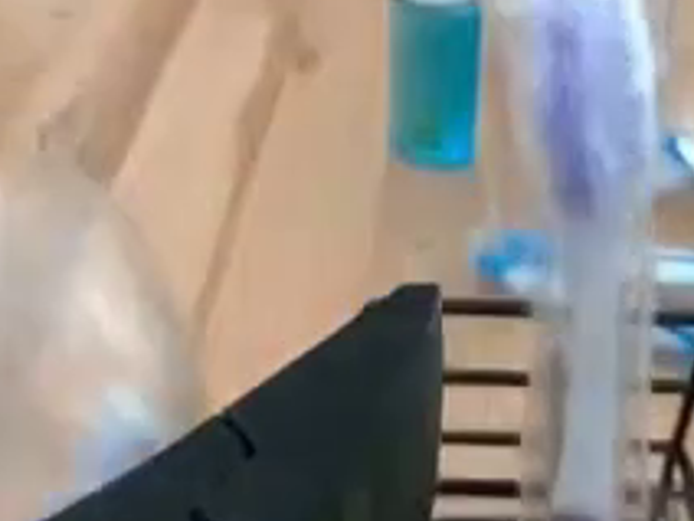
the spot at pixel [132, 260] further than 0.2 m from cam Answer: yes
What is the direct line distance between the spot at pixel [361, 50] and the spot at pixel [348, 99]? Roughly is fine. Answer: about 3 cm
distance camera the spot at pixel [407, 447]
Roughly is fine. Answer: about 9 cm
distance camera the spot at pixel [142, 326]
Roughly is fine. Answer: about 33 cm
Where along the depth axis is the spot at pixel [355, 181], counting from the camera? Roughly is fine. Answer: about 38 cm
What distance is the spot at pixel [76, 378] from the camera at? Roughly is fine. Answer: about 32 cm
